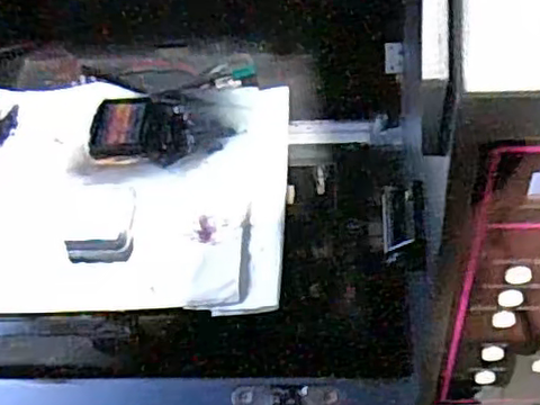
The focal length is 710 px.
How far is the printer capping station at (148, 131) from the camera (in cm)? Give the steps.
Endpoints: (89, 129), (193, 135)
True size ≈ 7.1 cm
Size in pixels = √((193 − 89)² + (135 − 129)²) = 104 px
Distance from the camera = focal length × true size / size in pixels = 710 × 7.1 / 104 = 48.5 cm
